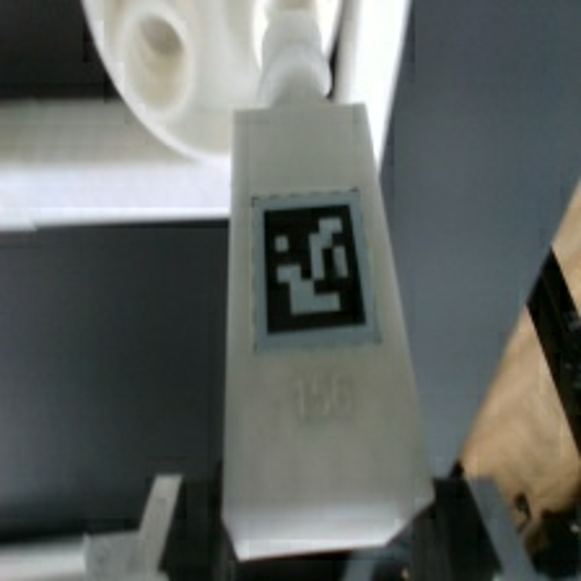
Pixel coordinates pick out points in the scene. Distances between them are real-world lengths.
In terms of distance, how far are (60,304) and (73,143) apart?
0.096m

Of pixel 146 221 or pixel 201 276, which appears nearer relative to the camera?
pixel 146 221

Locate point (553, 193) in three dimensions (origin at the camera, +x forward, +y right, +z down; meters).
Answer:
(0.279, 0.176, -0.035)

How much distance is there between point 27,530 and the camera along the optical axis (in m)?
0.395

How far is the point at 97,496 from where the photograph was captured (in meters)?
0.384

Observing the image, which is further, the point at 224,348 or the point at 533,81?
the point at 224,348

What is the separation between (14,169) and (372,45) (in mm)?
167

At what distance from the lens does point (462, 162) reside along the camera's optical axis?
25.6cm

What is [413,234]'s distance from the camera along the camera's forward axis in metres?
0.279

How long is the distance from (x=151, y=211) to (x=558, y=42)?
0.741 ft

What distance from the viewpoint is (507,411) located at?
6.087 ft

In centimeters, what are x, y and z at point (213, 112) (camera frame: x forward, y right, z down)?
(20.4, -4.0, -4.8)

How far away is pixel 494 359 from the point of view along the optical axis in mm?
362

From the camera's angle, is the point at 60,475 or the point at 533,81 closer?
the point at 533,81

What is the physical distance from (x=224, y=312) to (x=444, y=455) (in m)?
0.267

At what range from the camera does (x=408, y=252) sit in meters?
0.286

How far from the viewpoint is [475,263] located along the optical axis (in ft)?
0.984
